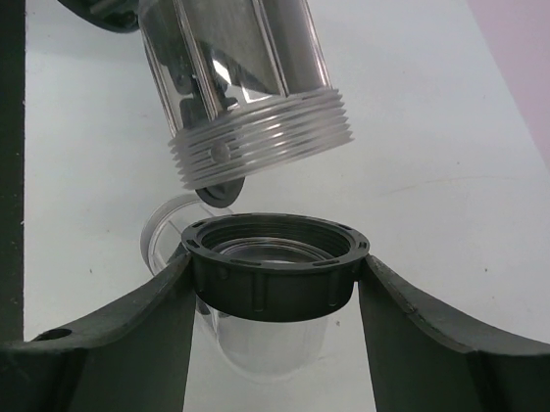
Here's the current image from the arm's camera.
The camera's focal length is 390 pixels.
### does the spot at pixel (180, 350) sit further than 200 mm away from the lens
no

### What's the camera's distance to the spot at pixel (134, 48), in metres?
0.393

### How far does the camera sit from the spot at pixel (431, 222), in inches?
17.6

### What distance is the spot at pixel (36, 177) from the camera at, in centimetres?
30.6

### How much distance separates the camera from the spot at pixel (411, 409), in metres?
0.086

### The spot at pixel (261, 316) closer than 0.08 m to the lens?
no

